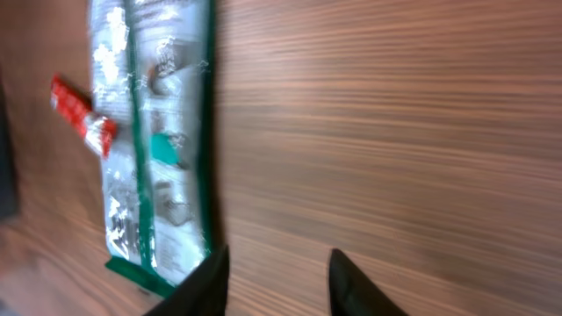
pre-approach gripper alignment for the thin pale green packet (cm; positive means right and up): -9, +6
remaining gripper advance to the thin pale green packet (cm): 14
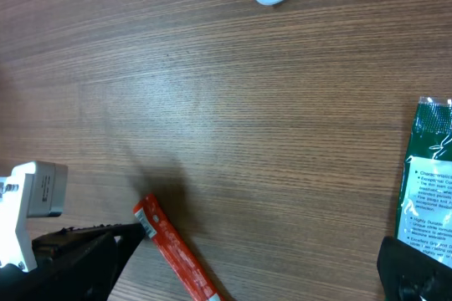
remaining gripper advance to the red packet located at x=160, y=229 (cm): 15
